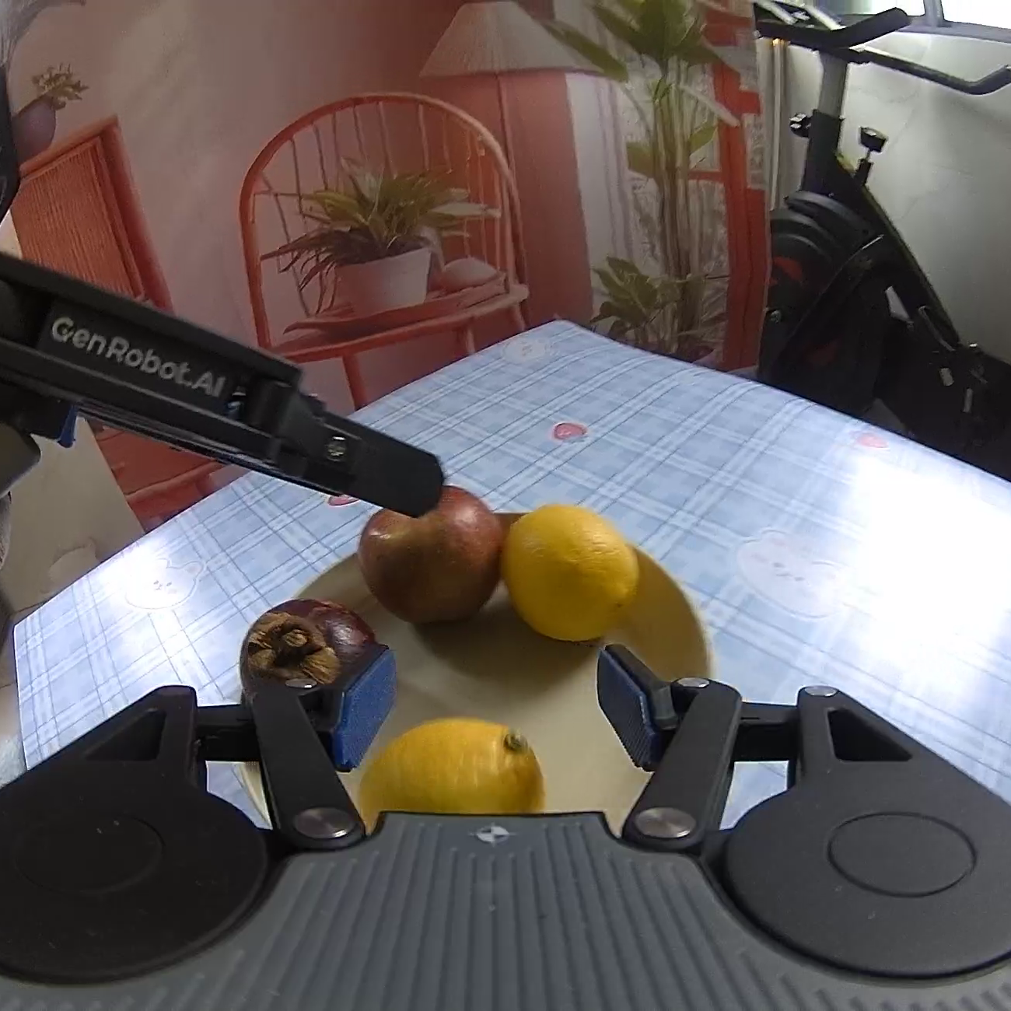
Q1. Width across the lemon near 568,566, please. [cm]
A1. 6 centimeters

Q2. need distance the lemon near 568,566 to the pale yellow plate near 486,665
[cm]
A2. 6 centimeters

